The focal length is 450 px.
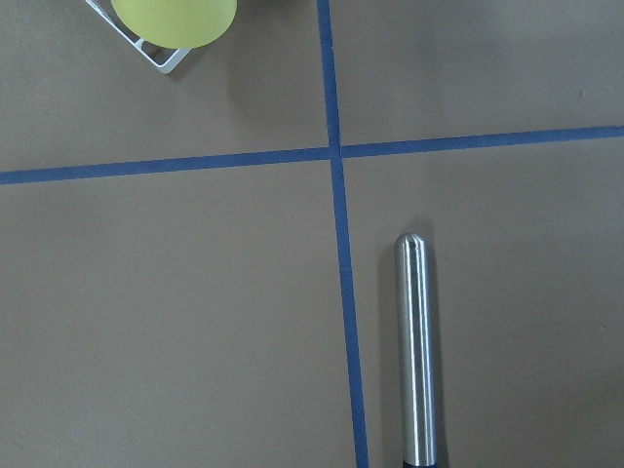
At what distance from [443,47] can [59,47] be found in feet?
1.00

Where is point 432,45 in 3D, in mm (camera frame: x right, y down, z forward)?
(97, -155, 368)

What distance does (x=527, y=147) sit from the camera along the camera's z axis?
370 millimetres

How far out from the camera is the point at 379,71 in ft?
1.20

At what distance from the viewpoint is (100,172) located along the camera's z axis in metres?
0.36

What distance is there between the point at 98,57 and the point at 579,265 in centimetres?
42.1

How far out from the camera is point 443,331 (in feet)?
1.20

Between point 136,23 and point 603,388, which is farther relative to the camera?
point 603,388

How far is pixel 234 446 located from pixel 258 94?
0.919 feet

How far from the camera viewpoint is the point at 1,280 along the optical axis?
35.4cm

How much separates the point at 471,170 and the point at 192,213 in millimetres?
227

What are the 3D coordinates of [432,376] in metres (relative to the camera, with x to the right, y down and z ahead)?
(0.094, 0.110, 0.356)

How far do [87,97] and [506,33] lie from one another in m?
0.34

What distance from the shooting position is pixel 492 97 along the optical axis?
36.9 centimetres

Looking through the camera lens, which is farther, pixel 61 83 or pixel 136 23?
pixel 61 83

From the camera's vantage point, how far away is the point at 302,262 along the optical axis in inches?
14.24

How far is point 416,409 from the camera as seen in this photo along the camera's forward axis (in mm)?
349

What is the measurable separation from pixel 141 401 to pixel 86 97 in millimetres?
243

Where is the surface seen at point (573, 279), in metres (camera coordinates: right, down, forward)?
(0.213, 0.035, 0.369)

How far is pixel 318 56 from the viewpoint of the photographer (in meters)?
0.36

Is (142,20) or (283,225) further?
(283,225)
